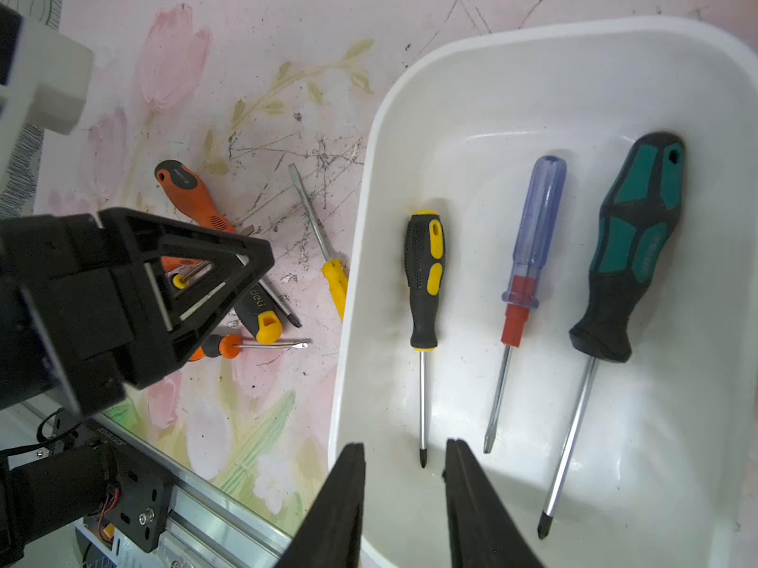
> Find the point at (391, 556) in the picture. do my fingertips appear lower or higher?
Higher.
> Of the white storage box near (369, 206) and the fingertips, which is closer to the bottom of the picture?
The fingertips.
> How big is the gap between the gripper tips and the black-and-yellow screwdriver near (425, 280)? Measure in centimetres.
11.7 cm.
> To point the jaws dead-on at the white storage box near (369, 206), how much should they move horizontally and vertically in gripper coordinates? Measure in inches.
0.7 in left, then 1.7 in up.
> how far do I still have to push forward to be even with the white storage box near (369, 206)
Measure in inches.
4.2 in.
